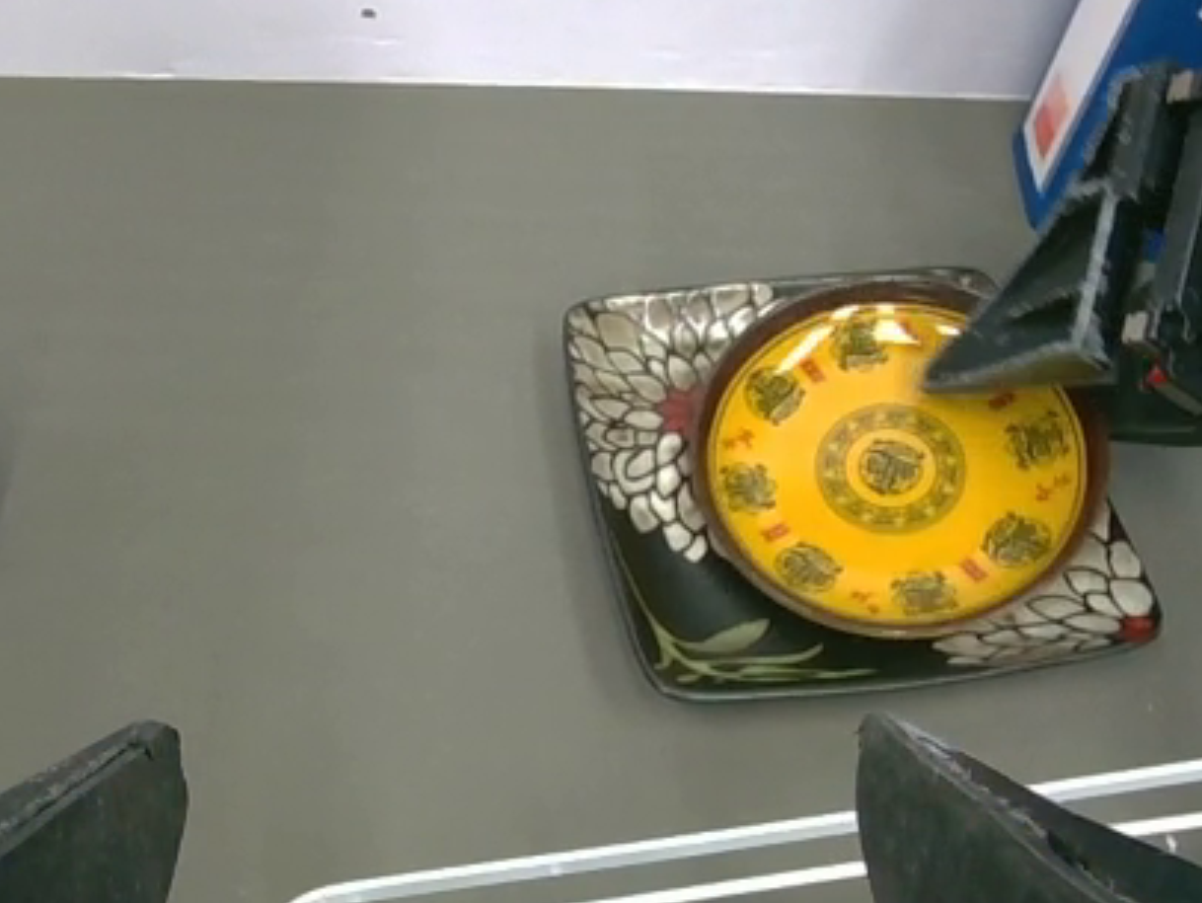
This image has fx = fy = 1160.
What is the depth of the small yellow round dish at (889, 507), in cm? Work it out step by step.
True size ≈ 14.5 cm
Edge pixels: (751, 329), (1017, 595)
Apparent size = √((1017 - 751)² + (595 - 329)²) = 376 px
Distance = focal length × true size / apparent size = 1160 × 14.5 / 376 = 44.7 cm
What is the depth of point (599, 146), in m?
0.577
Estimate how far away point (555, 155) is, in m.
0.573
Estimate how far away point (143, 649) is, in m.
0.427
